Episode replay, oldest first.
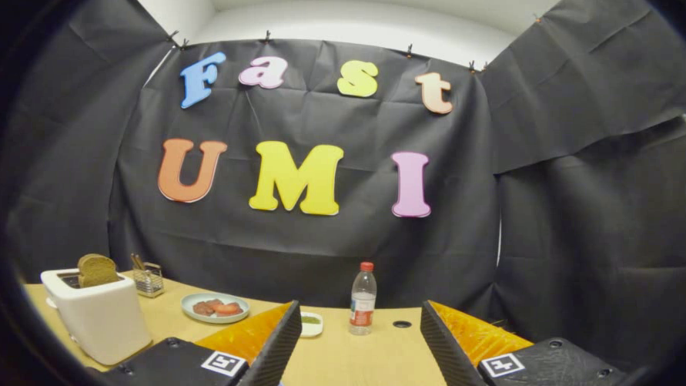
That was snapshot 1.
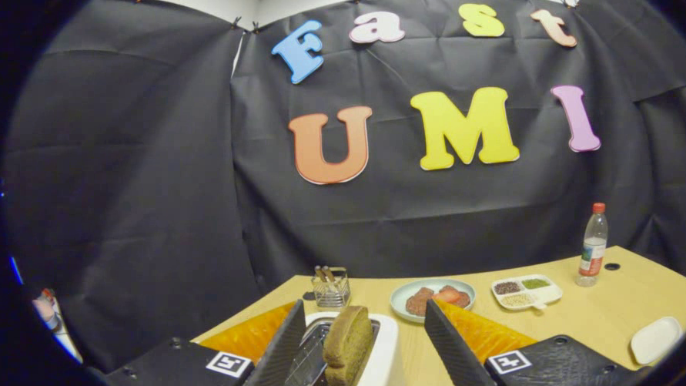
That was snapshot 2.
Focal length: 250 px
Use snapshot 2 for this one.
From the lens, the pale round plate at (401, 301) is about 53.4 cm away.
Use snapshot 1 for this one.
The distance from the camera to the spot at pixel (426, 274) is 92.3 cm.
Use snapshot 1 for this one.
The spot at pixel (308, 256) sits 90.4 cm from the camera.
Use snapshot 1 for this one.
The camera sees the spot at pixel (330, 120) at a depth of 101.8 cm.
